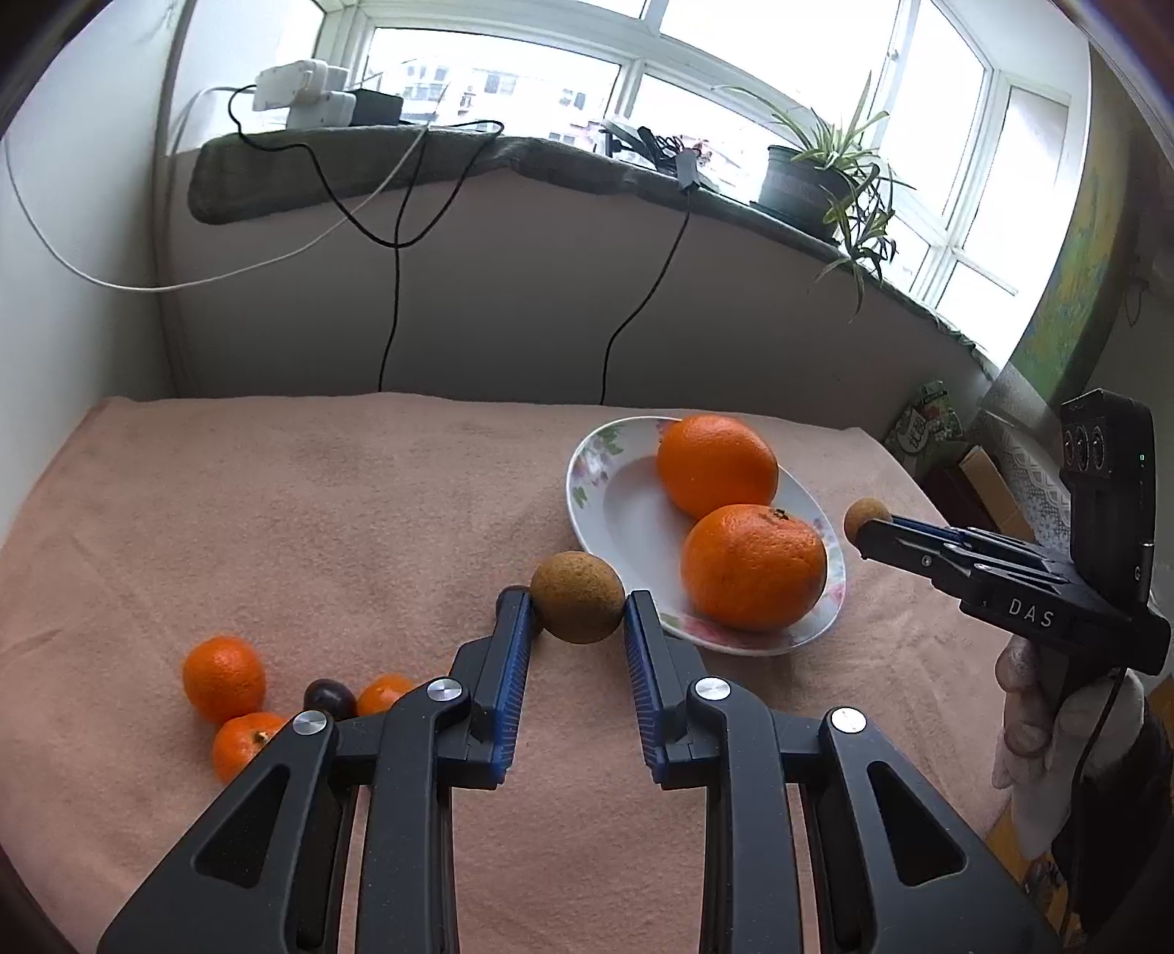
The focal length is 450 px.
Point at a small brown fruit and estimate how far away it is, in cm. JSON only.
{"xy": [577, 594], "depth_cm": 11.1}
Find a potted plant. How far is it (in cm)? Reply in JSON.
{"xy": [833, 183], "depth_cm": 39.3}
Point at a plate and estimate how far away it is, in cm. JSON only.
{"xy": [625, 521], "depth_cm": 25.8}
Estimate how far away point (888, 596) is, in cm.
27.6
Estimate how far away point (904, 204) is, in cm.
121.0
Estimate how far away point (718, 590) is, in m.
0.19
